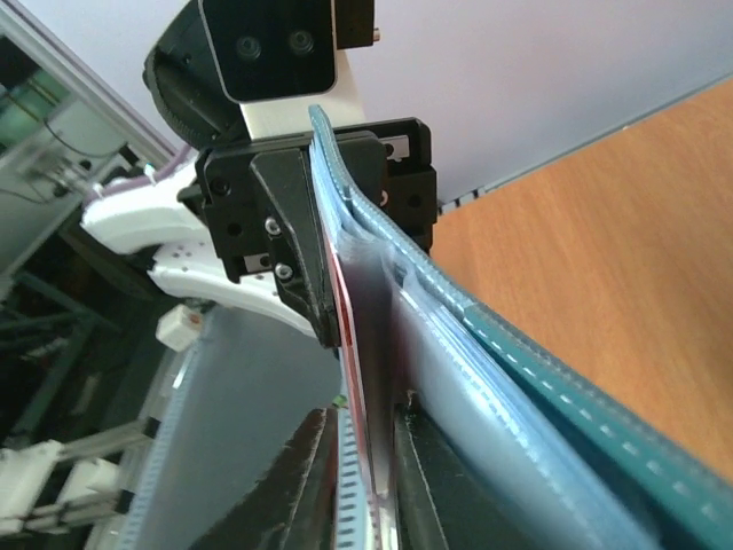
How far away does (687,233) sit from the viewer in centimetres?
42.0

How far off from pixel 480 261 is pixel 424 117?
0.754 feet

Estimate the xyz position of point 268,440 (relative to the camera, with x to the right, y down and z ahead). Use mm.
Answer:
(-121, 216, 575)

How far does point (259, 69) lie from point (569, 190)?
47.5 cm

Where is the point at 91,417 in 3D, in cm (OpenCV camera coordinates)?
(-172.9, 92.7, 283.2)

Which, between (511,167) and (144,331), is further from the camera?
(144,331)

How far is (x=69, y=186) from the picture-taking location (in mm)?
774

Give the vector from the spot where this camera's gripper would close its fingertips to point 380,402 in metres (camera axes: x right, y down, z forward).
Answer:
(0.003, -0.003, 0.010)

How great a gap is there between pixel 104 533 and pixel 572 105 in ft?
2.968

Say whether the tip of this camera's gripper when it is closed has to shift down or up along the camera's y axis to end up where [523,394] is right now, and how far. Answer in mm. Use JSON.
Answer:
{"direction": "up", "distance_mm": 17}

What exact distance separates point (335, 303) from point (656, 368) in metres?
0.353

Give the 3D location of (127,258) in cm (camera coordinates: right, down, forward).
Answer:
(-24.4, -1.4, 46.3)

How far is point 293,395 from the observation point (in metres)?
0.600

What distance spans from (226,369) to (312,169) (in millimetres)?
642

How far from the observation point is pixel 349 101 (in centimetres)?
18.7

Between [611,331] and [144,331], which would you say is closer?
[611,331]

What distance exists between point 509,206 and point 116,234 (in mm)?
456

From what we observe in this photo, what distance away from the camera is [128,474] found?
0.710 metres

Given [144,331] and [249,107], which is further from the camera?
[144,331]

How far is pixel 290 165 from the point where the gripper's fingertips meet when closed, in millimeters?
103

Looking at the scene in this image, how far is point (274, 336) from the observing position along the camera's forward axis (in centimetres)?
71.0

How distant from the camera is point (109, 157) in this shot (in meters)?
0.780

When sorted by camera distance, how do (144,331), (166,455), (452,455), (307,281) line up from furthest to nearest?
(144,331) > (166,455) > (307,281) > (452,455)

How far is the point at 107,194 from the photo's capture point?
1.380ft

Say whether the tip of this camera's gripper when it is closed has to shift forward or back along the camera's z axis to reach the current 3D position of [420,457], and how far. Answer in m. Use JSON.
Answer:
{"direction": "back", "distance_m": 0.024}

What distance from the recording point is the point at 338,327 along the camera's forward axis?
0.123 metres

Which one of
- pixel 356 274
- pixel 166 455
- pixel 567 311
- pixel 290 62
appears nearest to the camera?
pixel 356 274
